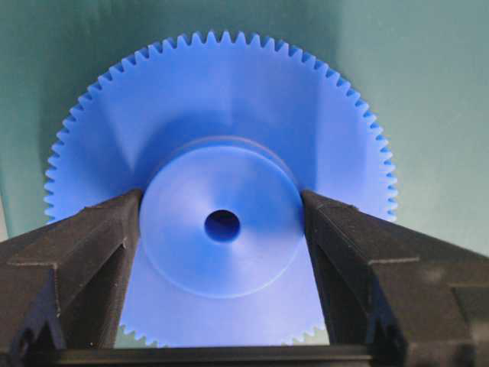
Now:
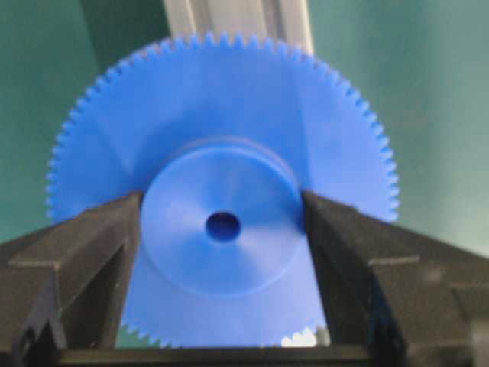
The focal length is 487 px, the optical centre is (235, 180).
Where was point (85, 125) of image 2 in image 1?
moved
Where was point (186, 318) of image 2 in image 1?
out of view
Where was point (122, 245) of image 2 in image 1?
on the gripper
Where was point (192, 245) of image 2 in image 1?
moved
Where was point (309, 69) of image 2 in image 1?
moved
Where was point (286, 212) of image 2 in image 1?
moved
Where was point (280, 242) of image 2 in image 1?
moved
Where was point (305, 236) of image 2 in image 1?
moved
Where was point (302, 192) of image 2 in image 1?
moved
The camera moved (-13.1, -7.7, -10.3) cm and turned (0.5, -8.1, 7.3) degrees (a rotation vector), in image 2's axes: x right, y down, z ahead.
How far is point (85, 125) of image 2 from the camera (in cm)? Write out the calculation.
In image 1: it moved, so can't triangulate
Depth ≈ 15.8 cm
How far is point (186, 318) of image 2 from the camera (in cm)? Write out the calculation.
In image 1: out of view, so can't triangulate
Depth ≈ 17.9 cm
